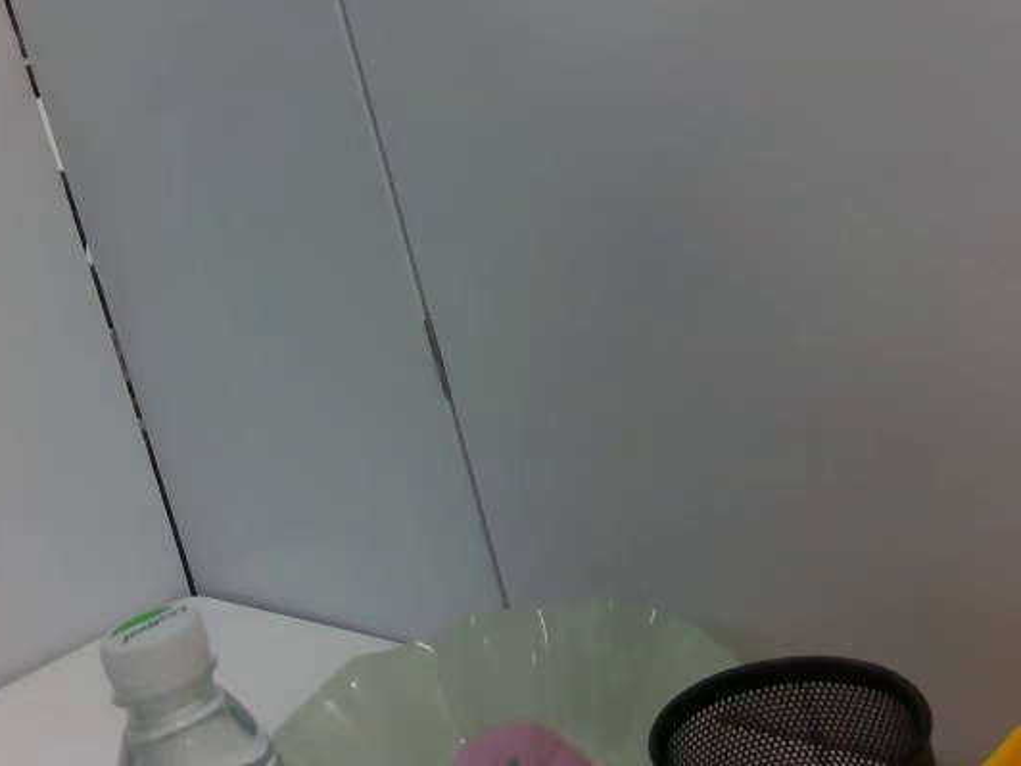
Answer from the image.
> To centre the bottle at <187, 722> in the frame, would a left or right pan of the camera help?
Left
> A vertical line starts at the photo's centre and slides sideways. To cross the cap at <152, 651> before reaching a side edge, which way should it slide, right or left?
Left
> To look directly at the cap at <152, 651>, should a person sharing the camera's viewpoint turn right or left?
Left
